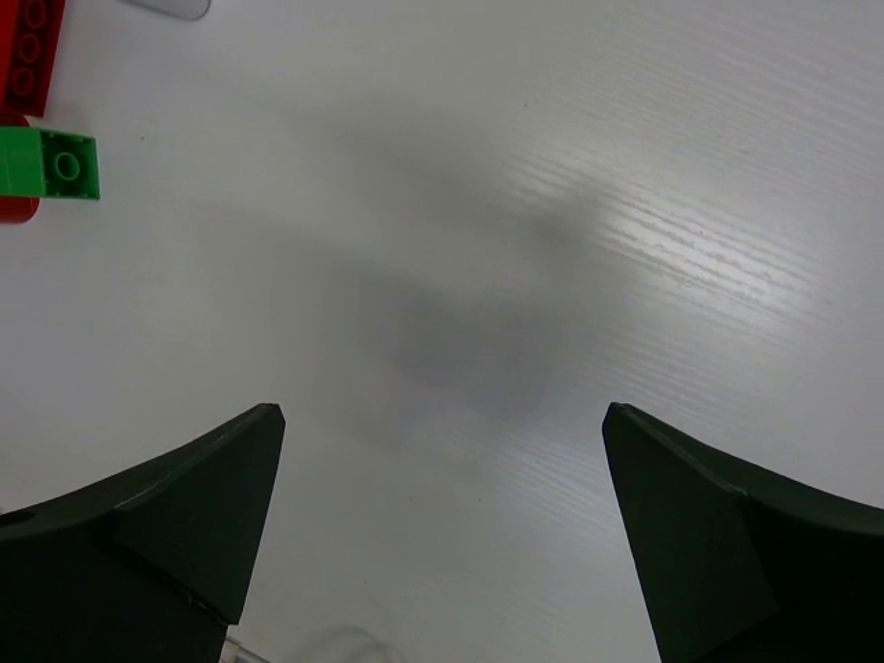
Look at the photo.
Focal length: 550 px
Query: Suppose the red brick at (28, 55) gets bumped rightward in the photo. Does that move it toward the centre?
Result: Yes.
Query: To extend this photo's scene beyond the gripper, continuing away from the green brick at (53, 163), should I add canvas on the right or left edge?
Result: Right.
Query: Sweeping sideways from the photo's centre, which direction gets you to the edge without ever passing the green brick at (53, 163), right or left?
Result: Right.
